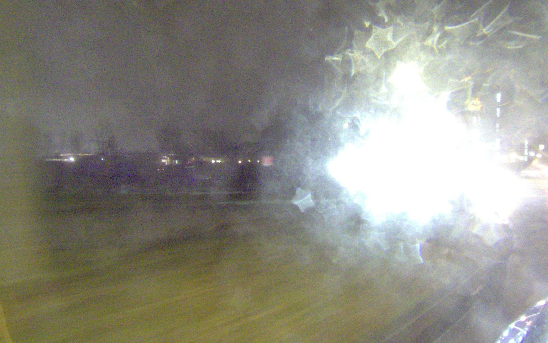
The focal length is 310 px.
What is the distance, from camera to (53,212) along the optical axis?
816cm

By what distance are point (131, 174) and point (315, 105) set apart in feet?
48.9

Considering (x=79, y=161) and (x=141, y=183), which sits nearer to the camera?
(x=141, y=183)

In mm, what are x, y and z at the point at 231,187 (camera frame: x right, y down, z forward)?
(-2154, 796, 16069)

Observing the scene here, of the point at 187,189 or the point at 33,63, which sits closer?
the point at 33,63

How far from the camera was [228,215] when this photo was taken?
855 cm

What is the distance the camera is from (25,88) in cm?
309

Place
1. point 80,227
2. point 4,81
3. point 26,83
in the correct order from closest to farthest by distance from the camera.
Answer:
point 4,81
point 26,83
point 80,227

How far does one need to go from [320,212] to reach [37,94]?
7855 mm

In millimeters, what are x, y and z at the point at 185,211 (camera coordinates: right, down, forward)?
(-2529, 1092, 8903)

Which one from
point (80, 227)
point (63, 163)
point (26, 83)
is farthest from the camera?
point (63, 163)

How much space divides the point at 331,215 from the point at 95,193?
1147 cm

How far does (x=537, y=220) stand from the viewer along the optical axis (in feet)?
30.3

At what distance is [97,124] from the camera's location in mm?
67044

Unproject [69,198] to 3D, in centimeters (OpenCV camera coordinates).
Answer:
(-786, 99, 1191)

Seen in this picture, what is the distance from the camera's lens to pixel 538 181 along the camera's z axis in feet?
80.9

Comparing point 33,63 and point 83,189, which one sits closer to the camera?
point 33,63

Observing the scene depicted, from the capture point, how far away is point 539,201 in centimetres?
1364

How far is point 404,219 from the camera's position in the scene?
8.54 m

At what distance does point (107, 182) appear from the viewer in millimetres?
15380

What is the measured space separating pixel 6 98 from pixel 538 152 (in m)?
58.0

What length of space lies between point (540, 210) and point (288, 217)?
385 inches

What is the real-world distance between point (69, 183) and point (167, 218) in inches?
439
